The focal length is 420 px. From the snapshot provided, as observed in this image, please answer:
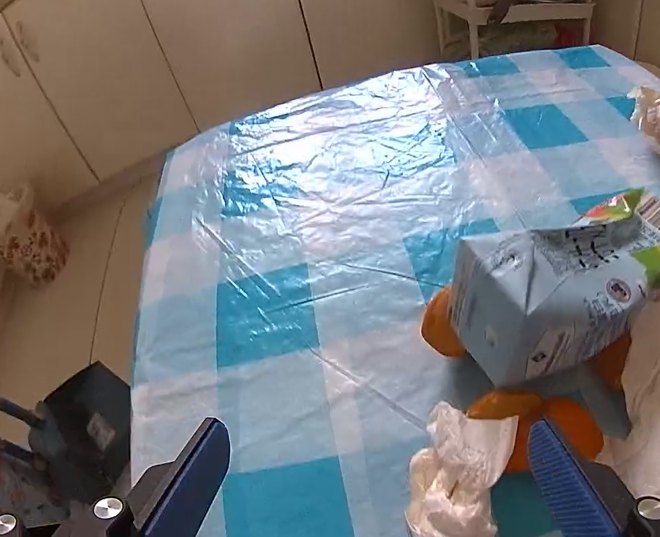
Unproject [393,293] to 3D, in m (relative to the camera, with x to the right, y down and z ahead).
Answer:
(0.033, 0.013, 0.212)

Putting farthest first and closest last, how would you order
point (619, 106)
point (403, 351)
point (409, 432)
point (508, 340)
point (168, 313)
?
point (619, 106) → point (168, 313) → point (403, 351) → point (409, 432) → point (508, 340)

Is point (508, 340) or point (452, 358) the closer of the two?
point (508, 340)

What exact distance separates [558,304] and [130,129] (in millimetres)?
1225

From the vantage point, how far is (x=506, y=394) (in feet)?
0.463

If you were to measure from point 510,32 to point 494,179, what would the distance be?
79.7 cm

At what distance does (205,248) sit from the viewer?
0.267 metres

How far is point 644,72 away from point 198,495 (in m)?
0.499

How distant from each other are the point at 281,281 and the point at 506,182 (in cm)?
15.4

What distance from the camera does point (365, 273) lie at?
0.734 feet

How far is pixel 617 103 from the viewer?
11.11 inches

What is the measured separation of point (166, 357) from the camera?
8.54 inches

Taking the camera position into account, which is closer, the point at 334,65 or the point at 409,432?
the point at 409,432

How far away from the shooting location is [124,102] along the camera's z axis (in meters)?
0.994

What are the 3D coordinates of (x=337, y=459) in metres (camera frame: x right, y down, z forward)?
(0.002, 0.080, 0.163)

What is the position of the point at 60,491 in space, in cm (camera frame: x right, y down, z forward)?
(-52.5, 39.3, 57.5)

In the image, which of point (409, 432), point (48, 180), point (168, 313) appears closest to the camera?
point (409, 432)

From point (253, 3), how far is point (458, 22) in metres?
0.500

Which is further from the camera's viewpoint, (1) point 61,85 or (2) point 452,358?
(1) point 61,85

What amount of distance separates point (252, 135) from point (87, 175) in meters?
1.060

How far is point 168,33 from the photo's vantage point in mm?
884

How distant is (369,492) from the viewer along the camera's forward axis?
0.150 m

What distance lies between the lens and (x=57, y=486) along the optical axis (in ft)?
1.869
